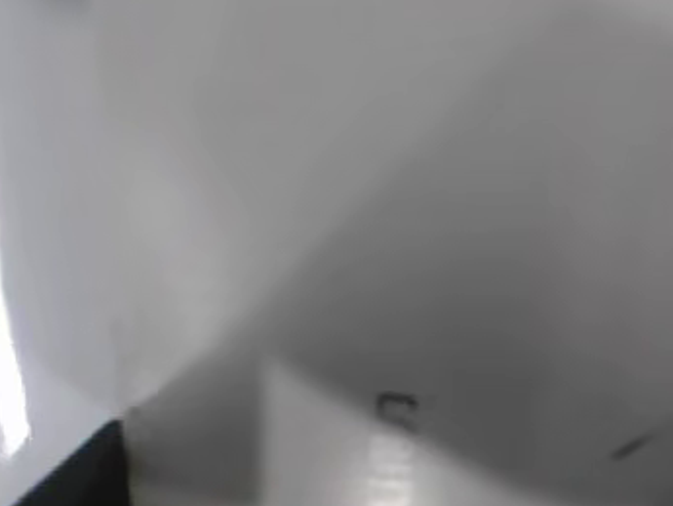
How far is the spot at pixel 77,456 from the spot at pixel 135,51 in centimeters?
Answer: 4.3
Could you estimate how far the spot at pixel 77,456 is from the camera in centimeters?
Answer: 10.5
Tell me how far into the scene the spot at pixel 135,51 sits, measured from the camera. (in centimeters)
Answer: 9.3
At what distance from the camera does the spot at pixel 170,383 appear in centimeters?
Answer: 10.1
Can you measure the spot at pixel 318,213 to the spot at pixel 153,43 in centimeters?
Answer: 2.2
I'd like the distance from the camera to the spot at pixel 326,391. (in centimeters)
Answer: 9.7
